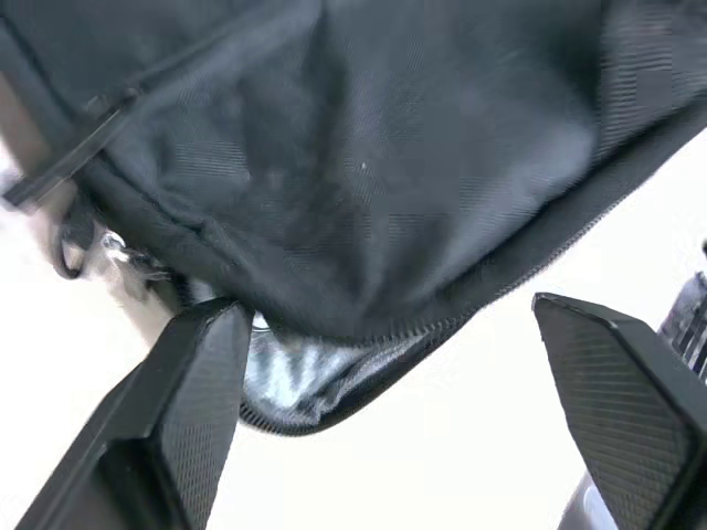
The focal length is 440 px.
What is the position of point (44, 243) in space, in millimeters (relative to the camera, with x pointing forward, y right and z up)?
(120, -87, 6)

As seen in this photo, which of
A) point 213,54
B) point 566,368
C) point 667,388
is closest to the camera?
point 667,388

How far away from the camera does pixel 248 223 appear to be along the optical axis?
117 mm

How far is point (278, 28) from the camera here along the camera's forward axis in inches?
5.38

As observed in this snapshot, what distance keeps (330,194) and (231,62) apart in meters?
0.05

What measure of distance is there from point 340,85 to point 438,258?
0.209 feet

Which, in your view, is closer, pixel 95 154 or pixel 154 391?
pixel 154 391

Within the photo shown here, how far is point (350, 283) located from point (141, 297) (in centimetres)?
5.9

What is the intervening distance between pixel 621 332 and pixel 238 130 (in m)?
0.11

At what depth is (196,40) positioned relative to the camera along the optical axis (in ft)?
0.41

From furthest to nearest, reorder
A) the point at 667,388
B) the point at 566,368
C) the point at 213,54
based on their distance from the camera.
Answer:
the point at 213,54 → the point at 566,368 → the point at 667,388

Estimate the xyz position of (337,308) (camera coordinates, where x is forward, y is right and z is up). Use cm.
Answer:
(11.0, -0.4, -1.1)

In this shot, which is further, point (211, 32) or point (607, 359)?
point (211, 32)

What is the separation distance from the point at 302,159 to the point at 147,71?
1.93 inches

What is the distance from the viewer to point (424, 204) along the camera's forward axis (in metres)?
0.12

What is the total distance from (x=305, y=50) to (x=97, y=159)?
70mm

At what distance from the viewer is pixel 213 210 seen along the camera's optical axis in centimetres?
11.6

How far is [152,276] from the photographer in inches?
4.43

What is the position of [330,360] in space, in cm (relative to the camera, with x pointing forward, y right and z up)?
(11.7, -0.6, -2.6)

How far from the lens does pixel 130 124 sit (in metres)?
0.11

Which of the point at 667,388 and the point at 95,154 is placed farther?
the point at 95,154

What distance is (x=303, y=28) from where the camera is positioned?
5.47 inches

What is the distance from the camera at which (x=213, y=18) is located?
13.2 cm
